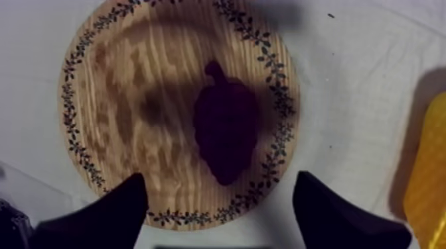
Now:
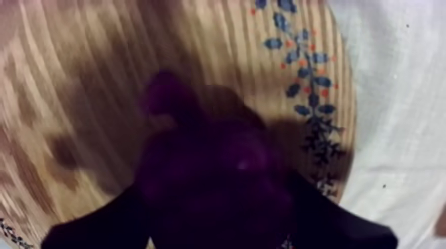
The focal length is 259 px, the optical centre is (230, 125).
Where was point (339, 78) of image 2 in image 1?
[289, 74]
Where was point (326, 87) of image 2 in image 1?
[283, 78]
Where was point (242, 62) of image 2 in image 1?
[248, 66]
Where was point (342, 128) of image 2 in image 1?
[292, 99]
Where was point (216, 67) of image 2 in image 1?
[237, 67]
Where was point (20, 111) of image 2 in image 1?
[134, 78]
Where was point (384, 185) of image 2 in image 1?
[330, 146]
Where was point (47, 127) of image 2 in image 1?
[149, 88]
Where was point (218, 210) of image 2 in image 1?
[231, 113]
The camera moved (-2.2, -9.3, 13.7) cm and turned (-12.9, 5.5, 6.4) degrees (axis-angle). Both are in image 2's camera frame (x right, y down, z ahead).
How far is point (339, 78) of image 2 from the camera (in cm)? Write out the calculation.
In image 1: (289, 74)
Lens distortion: too large to triangulate
Depth by eye ≈ 10.7 cm
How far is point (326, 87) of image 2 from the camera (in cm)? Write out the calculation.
In image 1: (283, 78)
Lens distortion: too large to triangulate
Depth by eye ≈ 10.9 cm
